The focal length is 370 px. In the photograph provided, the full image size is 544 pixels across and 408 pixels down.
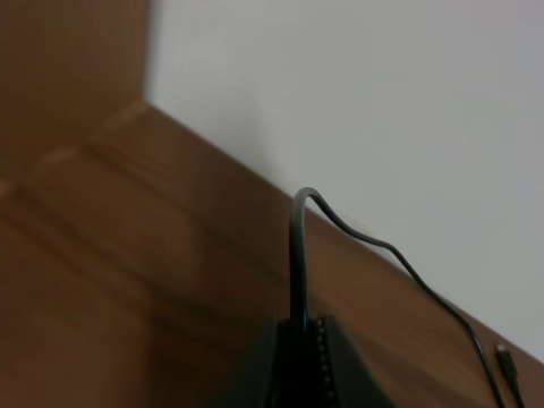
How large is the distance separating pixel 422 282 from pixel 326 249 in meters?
0.09

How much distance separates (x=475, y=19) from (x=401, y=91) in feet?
0.18

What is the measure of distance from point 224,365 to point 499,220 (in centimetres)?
21.5

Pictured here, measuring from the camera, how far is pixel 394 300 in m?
0.31

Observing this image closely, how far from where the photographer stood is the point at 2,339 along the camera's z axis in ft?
0.69

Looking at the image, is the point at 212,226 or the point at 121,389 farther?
the point at 212,226

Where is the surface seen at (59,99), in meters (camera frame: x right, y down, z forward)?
(-0.148, -0.073, 0.268)

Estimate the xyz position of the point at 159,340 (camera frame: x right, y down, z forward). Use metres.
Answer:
(-0.070, 0.086, 0.236)

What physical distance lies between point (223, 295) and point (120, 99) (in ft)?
0.63

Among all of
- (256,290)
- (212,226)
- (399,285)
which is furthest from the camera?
(399,285)

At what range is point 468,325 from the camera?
1.039 ft

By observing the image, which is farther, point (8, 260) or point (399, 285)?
point (399, 285)

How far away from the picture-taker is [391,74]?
22.9 cm

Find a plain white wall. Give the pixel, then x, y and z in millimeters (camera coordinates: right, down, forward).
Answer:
(447, 113), at (112, -58, 226)

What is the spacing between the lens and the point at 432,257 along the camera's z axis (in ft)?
1.00

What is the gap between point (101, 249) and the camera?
258mm

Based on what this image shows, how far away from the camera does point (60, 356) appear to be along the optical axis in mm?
215

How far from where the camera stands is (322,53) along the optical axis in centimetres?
24.3
